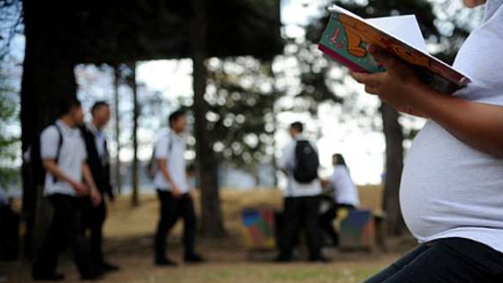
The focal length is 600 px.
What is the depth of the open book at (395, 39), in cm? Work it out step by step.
Endpoints: (318, 43), (470, 81)
Physical size: about 40.1 cm
Size in pixels = sqrt((470 - 318)^2 + (81 - 43)^2) = 157 px
Distance = focal length * physical size / size in pixels = 600 * 40.1 / 157 = 153.2 cm
